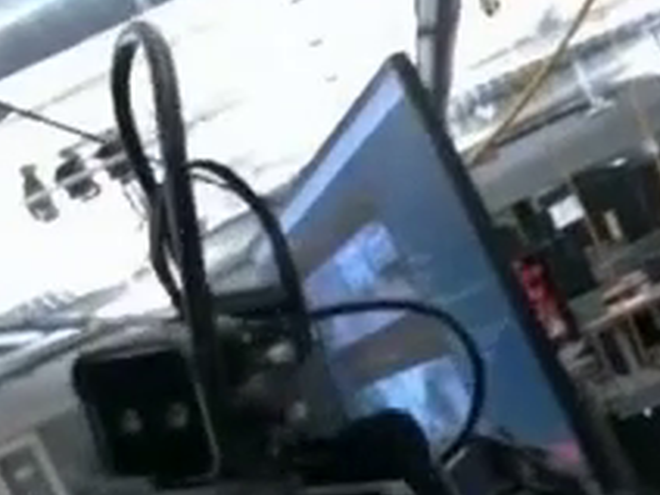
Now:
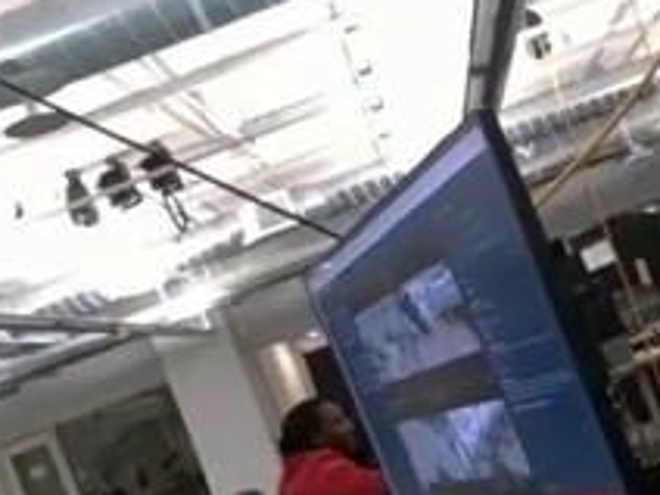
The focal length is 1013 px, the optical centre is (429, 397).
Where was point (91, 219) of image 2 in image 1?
[51, 214]
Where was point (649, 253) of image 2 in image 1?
[616, 206]
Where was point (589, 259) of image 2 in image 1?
[558, 217]
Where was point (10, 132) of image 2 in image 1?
out of view
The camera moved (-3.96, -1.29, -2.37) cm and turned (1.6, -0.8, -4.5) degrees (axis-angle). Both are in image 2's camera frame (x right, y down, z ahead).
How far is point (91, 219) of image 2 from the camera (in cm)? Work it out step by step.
Match in image 1: (51, 214)
Lens distortion: small
With the camera's turn undone = (51, 214) rotated by (-1.6, 0.8, 4.5) degrees = (83, 216)
Parallax in x = 83 - 91 = -8 px, too small to triangulate
Depth by eye: about 477.5 cm
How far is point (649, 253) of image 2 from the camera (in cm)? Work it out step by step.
Match in image 1: (616, 206)
Lens distortion: small
With the camera's turn undone = (616, 206) rotated by (-1.6, 0.8, 4.5) degrees = (643, 250)
Parallax in x = 643 - 649 = -6 px, too small to triangulate
Depth by eye: about 517.0 cm
